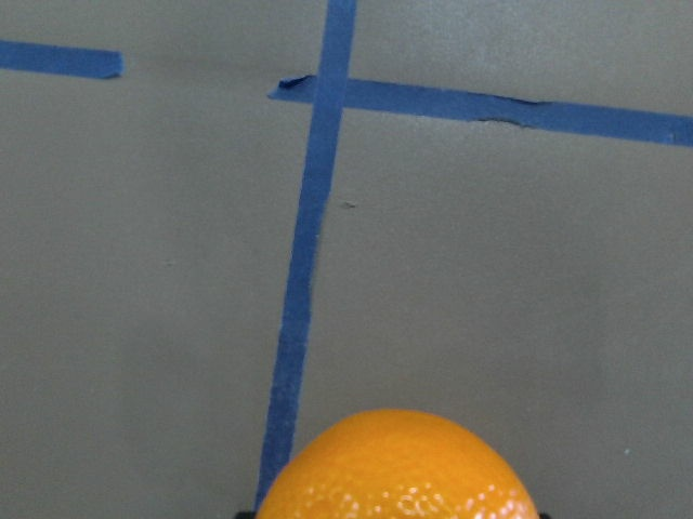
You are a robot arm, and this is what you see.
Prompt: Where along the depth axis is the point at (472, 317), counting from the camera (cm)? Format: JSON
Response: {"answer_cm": 16.2}

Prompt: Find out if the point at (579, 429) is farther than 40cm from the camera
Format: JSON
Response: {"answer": false}

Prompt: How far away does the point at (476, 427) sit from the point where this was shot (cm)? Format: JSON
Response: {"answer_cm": 16.1}

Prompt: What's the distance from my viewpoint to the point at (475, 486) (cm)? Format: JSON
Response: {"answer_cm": 12.2}

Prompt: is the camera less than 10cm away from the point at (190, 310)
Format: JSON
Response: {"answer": false}

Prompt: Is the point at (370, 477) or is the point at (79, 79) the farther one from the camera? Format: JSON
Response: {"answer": "point at (79, 79)"}

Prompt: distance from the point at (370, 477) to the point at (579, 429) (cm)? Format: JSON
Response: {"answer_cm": 7.8}

